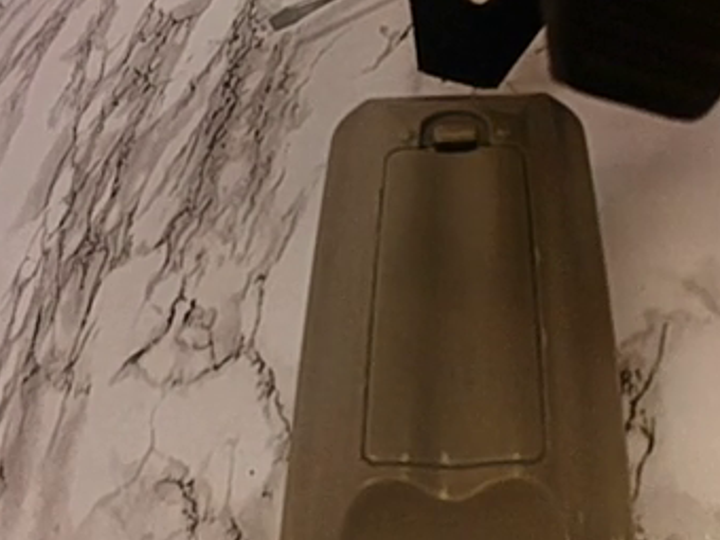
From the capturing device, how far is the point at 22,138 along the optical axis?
12.68 inches

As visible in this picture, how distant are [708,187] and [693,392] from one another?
1.72 inches

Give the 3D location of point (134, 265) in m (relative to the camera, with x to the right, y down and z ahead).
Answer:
(-0.070, -0.001, 0.215)

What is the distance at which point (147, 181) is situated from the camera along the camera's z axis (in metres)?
0.237

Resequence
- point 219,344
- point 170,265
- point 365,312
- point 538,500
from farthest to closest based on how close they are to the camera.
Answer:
point 170,265
point 219,344
point 365,312
point 538,500

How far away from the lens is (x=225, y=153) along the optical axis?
221 millimetres

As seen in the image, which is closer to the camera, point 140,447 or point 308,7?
point 140,447

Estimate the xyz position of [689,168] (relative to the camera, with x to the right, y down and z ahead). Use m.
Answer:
(0.067, -0.020, 0.135)

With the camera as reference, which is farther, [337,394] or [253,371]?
[253,371]

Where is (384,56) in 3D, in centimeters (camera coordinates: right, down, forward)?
(0.7, -6.3, 20.5)

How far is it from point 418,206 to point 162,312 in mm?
108

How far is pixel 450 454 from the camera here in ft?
0.294

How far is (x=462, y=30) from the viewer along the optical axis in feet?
0.390

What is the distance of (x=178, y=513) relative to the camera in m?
0.158

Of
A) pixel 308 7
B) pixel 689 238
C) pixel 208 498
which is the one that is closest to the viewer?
pixel 689 238

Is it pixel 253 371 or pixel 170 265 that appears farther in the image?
pixel 170 265

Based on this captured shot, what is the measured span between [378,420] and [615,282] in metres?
0.062

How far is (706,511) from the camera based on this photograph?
0.336ft

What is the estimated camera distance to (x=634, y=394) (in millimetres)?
119

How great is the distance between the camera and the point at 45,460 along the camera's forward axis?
192 millimetres

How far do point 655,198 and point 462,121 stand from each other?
0.150 feet

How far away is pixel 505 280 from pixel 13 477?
0.169m
